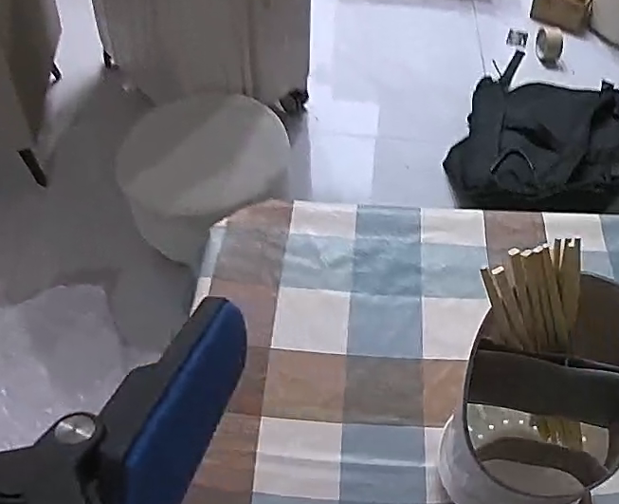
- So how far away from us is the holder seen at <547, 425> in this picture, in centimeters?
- Approximately 32.2 centimeters.
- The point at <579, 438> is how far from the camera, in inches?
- Approximately 12.3 inches.
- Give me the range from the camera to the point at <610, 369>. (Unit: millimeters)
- Approximately 302 millimeters.
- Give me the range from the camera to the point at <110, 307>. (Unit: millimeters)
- Approximately 915 millimeters.
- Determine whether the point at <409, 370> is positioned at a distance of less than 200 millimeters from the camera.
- No.
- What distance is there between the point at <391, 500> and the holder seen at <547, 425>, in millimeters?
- Approximately 141 millimeters.
